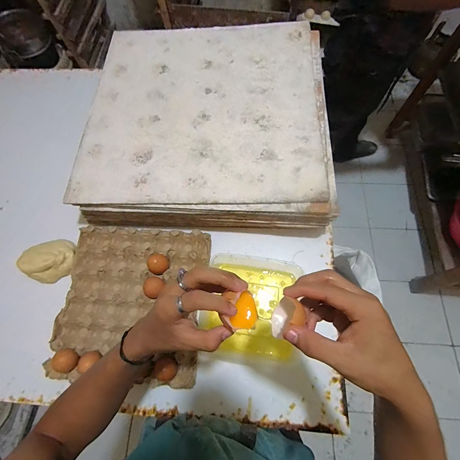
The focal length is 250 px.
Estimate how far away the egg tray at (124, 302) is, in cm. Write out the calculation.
Endpoints: (52, 350), (209, 235)
Real size: about 42.9 cm
Apparent size = sqrt((209 - 52)^2 + (350 - 235)^2) = 195 px
Depth = focal length * real size / apparent size = 250 * 42.9 / 195 = 55.0 cm
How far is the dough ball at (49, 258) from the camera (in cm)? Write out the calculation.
Endpoints: (16, 262), (73, 261)
Real size: about 13.5 cm
Apparent size = sqrt((73 - 16)^2 + (262 - 261)^2) = 57 px
Depth = focal length * real size / apparent size = 250 * 13.5 / 57 = 59.2 cm
